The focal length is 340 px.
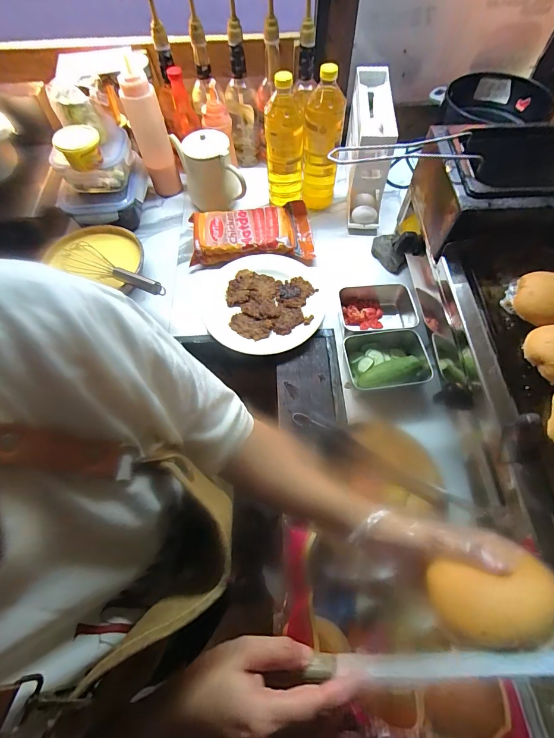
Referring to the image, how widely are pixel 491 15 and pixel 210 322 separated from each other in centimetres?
98.7

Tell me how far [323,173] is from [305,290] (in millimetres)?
299

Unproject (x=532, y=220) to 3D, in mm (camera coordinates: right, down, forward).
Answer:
(370, -215, 489)

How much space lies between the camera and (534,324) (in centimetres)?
45.7

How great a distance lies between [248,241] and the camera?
72.7 centimetres

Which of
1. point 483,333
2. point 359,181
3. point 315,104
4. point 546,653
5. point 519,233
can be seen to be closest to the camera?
point 546,653

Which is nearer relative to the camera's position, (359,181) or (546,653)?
(546,653)

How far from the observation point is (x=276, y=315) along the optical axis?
0.66m

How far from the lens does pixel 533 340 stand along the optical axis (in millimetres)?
443

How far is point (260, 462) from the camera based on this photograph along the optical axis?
36.8 cm

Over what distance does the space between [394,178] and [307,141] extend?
0.28 meters

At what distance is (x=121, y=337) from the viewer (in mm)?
228

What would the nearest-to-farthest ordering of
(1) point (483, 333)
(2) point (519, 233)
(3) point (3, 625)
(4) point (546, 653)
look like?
(3) point (3, 625) < (4) point (546, 653) < (1) point (483, 333) < (2) point (519, 233)

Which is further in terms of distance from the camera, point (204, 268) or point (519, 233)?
point (204, 268)

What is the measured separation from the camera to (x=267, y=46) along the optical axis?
729mm

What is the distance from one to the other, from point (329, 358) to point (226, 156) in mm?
483

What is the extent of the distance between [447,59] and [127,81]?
787 millimetres

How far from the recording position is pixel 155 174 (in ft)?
2.72

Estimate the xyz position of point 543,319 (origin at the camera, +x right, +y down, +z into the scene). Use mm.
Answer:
(356, -66, 451)

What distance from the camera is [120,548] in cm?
23.7

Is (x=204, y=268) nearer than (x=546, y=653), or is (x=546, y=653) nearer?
(x=546, y=653)

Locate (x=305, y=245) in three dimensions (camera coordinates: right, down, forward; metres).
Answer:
(0.063, -0.273, 0.749)
